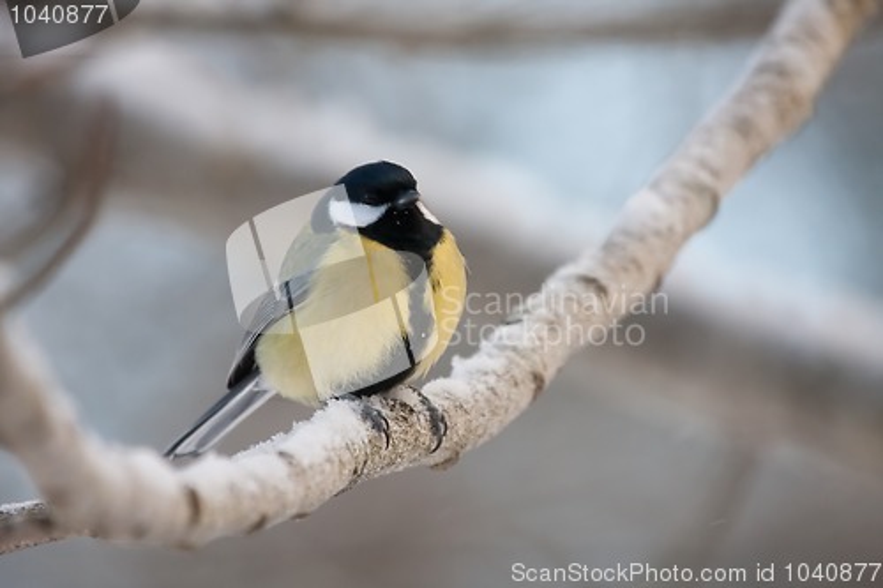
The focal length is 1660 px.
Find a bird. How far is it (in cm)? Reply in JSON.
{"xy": [348, 306], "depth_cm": 52.0}
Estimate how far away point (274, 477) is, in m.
0.394
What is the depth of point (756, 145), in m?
0.620
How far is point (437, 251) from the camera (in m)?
0.542
